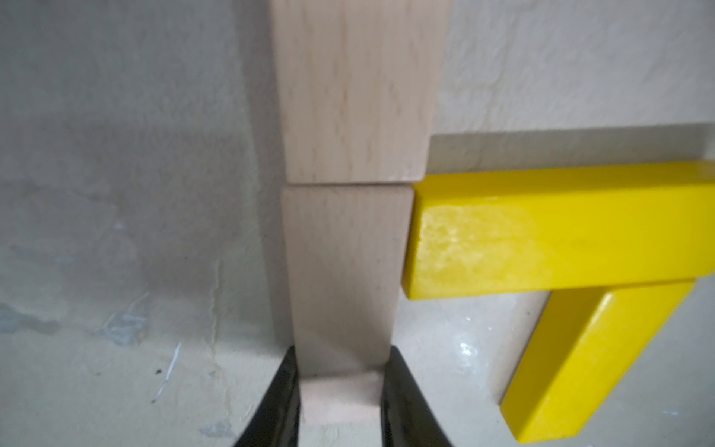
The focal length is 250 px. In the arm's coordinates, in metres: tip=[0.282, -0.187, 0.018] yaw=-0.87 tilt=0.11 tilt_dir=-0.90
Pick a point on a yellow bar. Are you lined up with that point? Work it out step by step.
Yellow bar: pixel (574, 227)
Where the gripper would land: (349, 359)
Gap right in the picture ≈ 0.054 m
Gap up in the picture ≈ 0.058 m
Picture right, in the arm's axes = (cos(yaw), sin(yaw)) = (cos(-0.87), sin(-0.87)) = (0.645, -0.764)
Picture up, in the arm's axes = (-sin(yaw), cos(yaw)) = (0.764, 0.645)
Move = gap right · picture right + gap up · picture up = 0.054 · (0.645, -0.764) + 0.058 · (0.764, 0.645) = (0.079, -0.004) m
New position = tip + move = (0.282, -0.187) + (0.079, -0.004) = (0.361, -0.191) m
Length of the move = √(0.079² + (-0.004)²) = 0.079 m
Lined up (within 0.02 m)? 0.079 ≥ 0.02, so no
